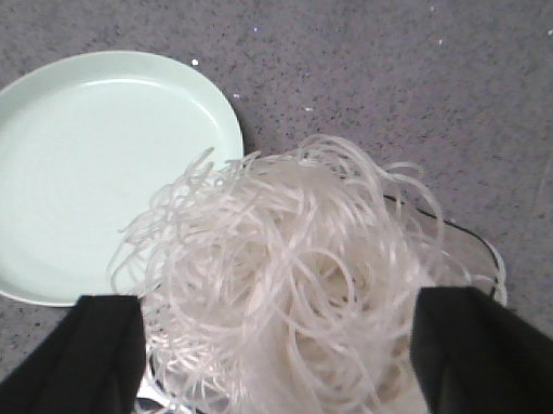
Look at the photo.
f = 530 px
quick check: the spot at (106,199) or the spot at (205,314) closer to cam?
the spot at (205,314)
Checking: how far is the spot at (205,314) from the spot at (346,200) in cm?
7.7 centimeters
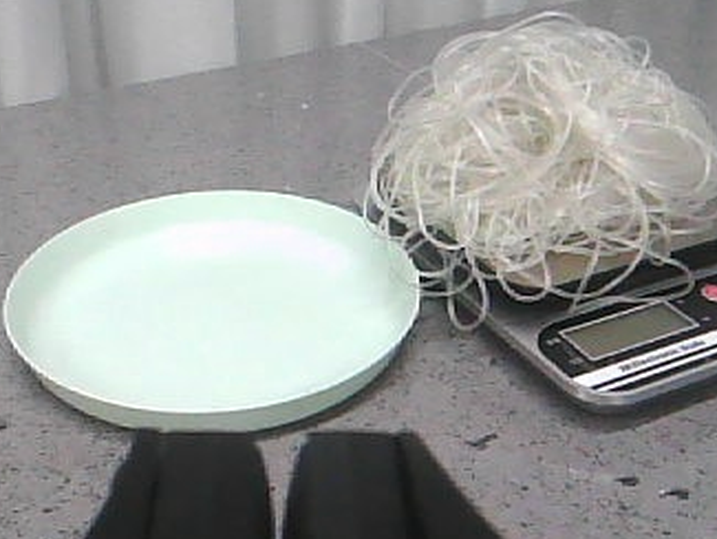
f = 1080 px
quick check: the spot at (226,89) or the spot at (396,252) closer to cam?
the spot at (396,252)
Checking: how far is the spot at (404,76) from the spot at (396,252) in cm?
30.9 centimeters
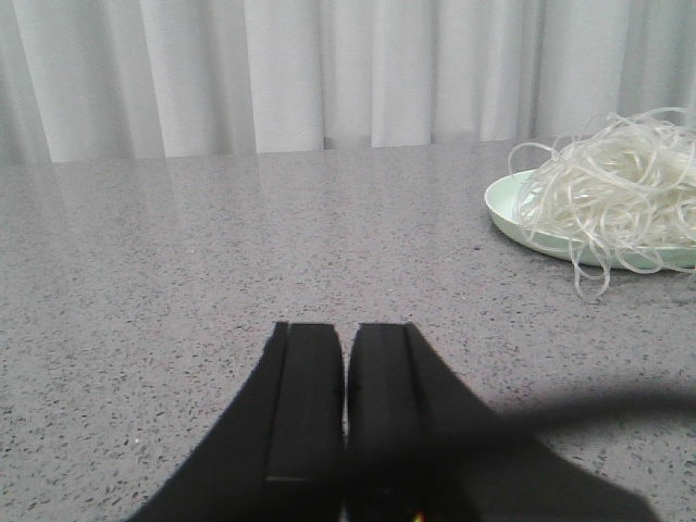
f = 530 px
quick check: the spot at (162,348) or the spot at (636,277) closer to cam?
the spot at (162,348)
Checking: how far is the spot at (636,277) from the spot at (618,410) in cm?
13.5 centimeters
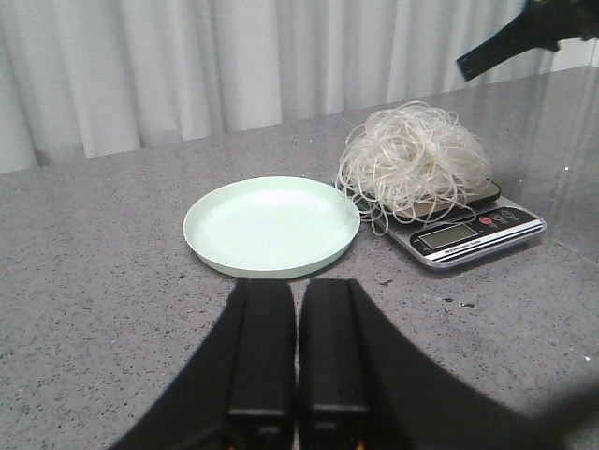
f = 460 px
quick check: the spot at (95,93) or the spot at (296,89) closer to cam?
the spot at (95,93)
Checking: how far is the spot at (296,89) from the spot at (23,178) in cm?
45.4 centimeters
